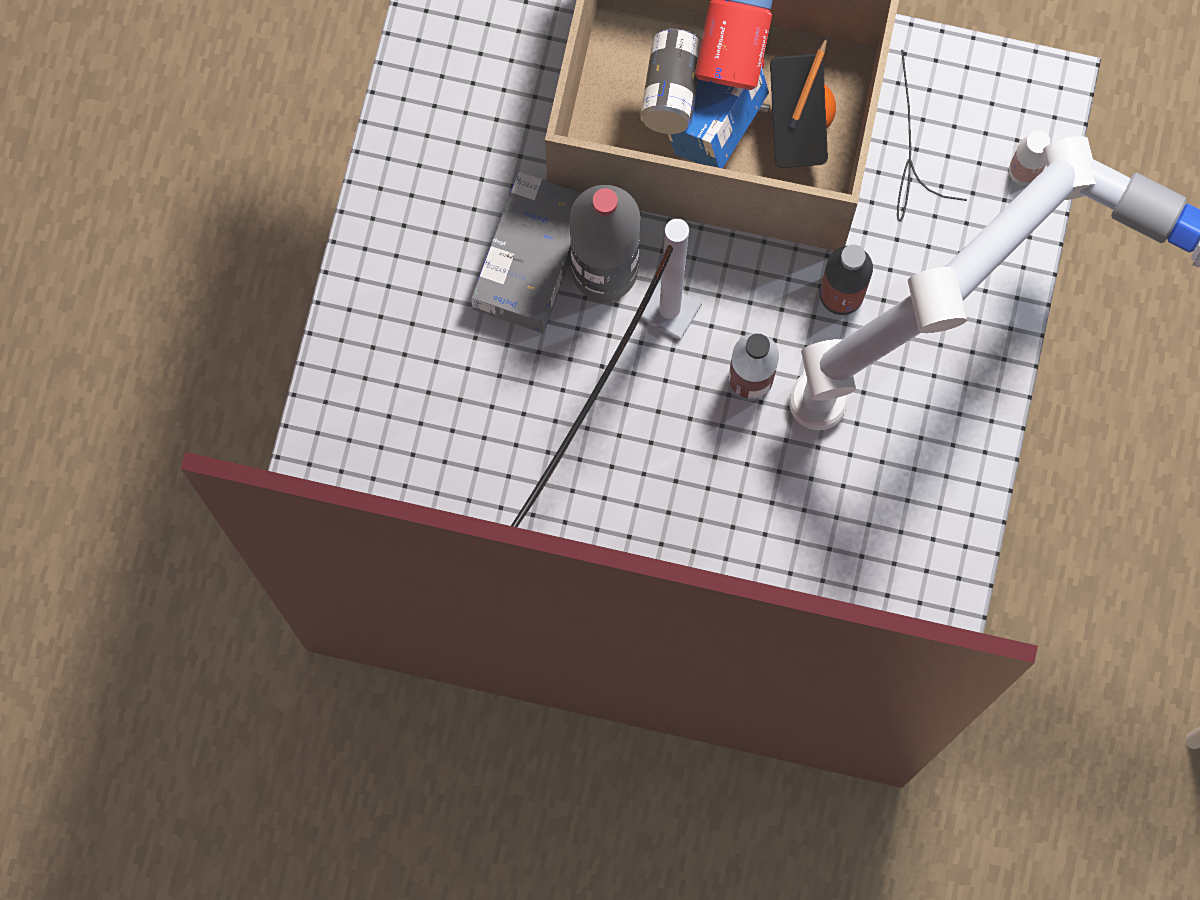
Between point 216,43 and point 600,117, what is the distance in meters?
1.19

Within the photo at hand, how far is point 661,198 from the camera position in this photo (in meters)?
3.79

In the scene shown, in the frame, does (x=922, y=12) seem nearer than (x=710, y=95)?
No

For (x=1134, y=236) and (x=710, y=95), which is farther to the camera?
(x=1134, y=236)

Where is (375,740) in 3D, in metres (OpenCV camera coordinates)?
(-0.356, 0.461, 4.614)

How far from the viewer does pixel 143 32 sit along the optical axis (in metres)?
4.86

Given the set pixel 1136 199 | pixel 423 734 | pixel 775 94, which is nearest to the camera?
pixel 1136 199

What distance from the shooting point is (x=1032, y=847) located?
4.58m

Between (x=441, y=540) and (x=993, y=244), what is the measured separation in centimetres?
74.1

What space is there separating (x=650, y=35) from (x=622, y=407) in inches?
20.23

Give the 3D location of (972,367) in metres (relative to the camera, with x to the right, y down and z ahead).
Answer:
(0.489, -0.108, 3.813)

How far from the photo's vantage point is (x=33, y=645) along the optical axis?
4.65 m

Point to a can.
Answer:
[671, 81]

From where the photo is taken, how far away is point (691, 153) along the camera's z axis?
3.77 metres

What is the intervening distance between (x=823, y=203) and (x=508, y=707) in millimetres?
1278

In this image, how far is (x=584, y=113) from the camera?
388.3 centimetres

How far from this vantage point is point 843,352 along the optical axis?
3.54m

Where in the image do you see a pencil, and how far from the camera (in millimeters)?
(808, 85), 3762 millimeters

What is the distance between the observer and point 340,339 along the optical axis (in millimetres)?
3821
